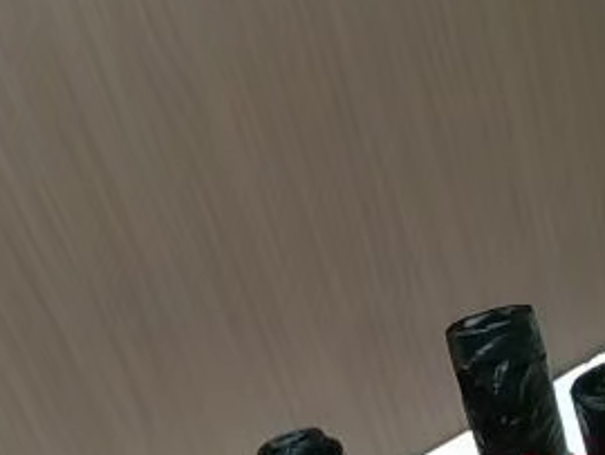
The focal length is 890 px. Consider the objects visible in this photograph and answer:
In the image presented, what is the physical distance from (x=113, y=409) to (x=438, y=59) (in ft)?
1.029

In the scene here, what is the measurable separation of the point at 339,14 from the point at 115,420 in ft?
0.960

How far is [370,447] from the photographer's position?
61.9 cm

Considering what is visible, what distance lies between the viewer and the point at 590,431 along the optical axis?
1.106 feet

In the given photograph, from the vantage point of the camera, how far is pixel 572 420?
0.631 m

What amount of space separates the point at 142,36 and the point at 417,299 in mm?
254

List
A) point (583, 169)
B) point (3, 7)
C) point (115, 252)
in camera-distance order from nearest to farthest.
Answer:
point (3, 7), point (115, 252), point (583, 169)

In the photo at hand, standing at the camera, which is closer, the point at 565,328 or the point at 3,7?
the point at 3,7

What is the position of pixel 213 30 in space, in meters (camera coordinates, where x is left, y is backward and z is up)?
(0.053, -0.549, 0.119)

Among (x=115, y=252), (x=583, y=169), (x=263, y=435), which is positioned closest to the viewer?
(x=115, y=252)

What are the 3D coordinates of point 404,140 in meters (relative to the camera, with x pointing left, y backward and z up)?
(-0.070, -0.603, 0.059)

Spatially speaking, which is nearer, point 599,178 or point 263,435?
point 263,435

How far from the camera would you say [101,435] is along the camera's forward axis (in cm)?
54.5

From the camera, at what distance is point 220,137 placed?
1.825ft

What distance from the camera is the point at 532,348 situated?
418 millimetres

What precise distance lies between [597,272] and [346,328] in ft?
0.715

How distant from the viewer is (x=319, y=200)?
58.5 cm

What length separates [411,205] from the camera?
0.611 metres

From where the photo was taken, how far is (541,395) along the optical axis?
42.1 cm

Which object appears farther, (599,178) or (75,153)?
(599,178)

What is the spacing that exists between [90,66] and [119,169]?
0.061 m

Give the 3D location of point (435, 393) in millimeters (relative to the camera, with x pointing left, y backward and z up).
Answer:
(-98, -635, -121)
